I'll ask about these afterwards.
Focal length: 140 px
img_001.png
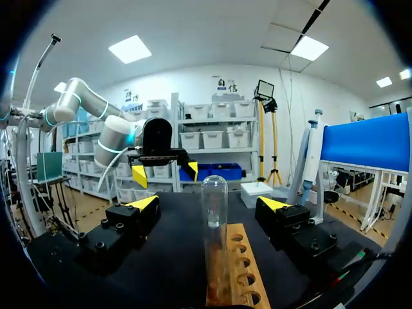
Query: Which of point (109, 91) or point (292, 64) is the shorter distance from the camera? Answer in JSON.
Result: {"estimate": "point (292, 64)"}
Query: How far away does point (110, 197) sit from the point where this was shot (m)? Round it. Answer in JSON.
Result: {"estimate_m": 2.0}
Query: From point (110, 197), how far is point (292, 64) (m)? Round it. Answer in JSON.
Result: {"estimate_m": 4.4}
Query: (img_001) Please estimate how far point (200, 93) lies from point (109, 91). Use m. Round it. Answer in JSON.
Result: {"estimate_m": 2.3}
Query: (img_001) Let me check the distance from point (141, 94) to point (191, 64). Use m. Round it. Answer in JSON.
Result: {"estimate_m": 1.2}
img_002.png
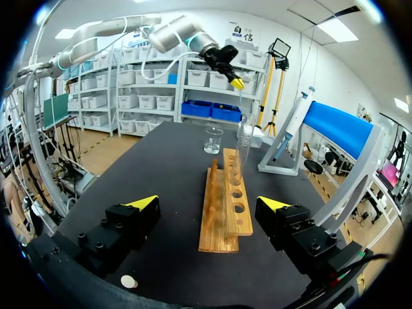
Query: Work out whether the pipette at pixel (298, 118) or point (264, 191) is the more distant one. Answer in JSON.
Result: {"estimate": "point (264, 191)"}
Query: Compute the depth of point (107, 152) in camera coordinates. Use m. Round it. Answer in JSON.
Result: {"estimate_m": 1.7}
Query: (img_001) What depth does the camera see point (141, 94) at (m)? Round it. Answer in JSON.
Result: {"estimate_m": 2.4}
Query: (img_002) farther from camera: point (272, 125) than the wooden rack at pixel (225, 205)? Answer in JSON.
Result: {"estimate": true}
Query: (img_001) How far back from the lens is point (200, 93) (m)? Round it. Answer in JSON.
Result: {"estimate_m": 2.4}
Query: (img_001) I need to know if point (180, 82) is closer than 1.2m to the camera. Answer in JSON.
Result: {"estimate": false}
